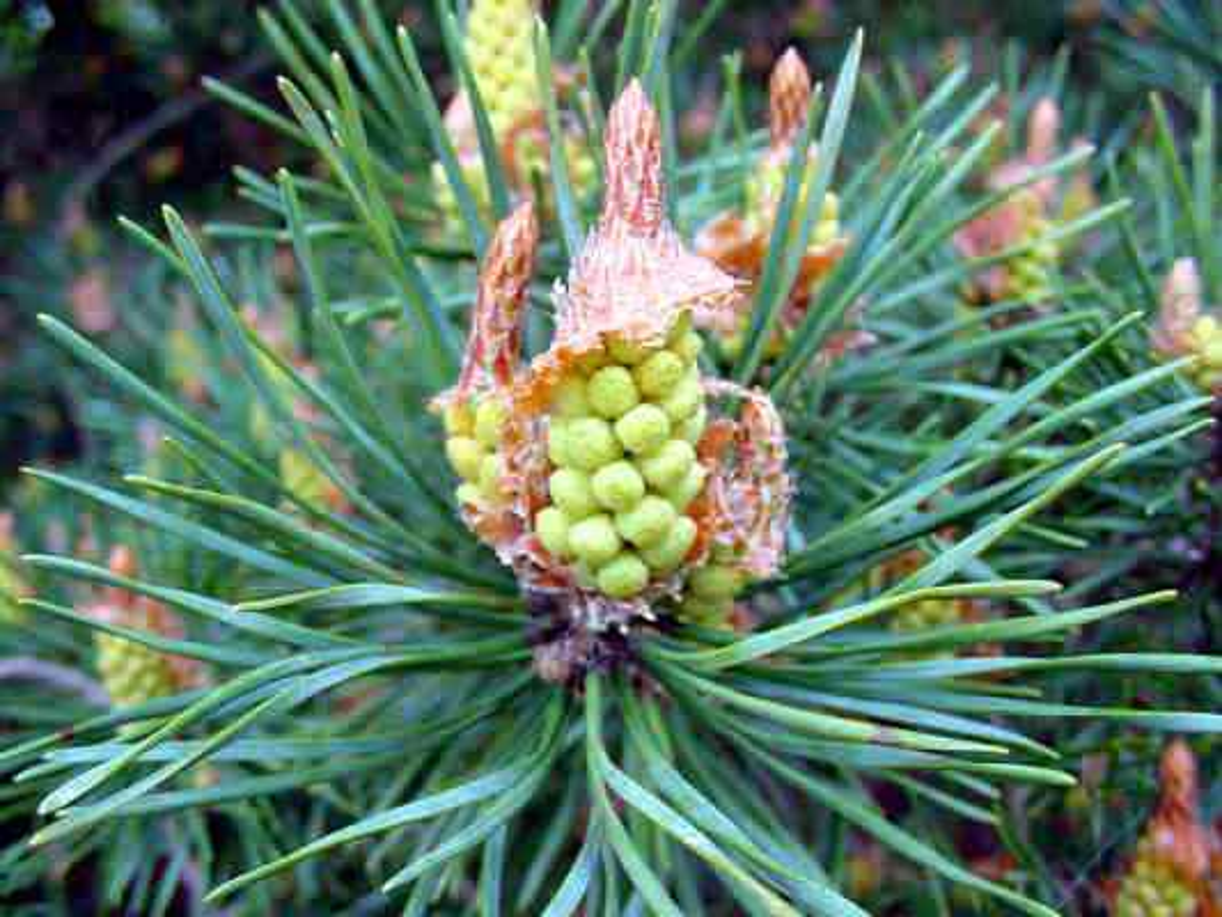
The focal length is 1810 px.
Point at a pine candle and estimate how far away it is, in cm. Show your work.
Location: (617, 418)
Edges: (617, 102), (649, 620)
Size in pixels = √((649 − 617)² + (620 − 102)²) = 519 px
Actual size ≈ 4.1 cm
Depth = focal length × actual size ÷ size in pixels = 1810 × 4.1 ÷ 519 = 14.3 cm
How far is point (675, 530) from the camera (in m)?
0.145
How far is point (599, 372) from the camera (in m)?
0.139
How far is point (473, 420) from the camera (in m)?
0.152
